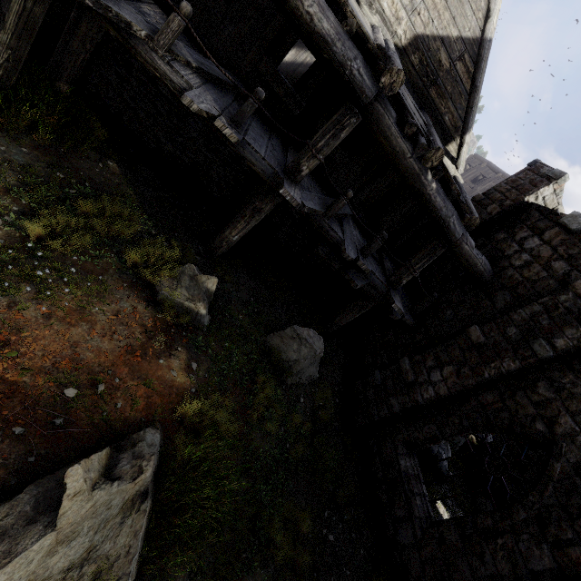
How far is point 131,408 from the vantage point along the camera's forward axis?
3.82 metres

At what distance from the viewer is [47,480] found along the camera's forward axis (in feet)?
8.84

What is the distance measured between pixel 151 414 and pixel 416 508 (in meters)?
6.40

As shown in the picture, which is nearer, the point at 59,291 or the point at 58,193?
the point at 59,291

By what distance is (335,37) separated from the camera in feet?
15.6

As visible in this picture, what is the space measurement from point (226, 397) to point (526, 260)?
8573mm

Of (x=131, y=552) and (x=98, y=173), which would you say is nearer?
(x=131, y=552)

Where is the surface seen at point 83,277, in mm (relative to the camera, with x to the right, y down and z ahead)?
(-3135, -199, 4391)

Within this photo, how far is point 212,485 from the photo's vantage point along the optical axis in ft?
12.8

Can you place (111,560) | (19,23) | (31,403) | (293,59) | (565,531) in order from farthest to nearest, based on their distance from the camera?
(293,59), (565,531), (19,23), (31,403), (111,560)

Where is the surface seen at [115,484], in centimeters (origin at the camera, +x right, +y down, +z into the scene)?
(-171, 190, 285)

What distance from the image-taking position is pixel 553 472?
548cm

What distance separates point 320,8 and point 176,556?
25.4 feet

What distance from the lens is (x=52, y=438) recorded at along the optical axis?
3105 mm

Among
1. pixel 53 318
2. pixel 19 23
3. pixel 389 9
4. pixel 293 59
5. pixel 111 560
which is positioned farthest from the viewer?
pixel 293 59

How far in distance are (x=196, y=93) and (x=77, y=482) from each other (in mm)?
5502

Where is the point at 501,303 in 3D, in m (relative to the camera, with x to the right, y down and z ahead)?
(5.68, 0.35, 7.82)

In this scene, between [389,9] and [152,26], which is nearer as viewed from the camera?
[152,26]

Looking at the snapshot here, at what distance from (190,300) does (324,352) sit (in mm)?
4513

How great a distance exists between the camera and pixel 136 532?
10.0 feet

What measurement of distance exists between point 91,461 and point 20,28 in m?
6.30

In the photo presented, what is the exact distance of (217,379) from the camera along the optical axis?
4.96 meters

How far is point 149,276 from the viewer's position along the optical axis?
5.07m
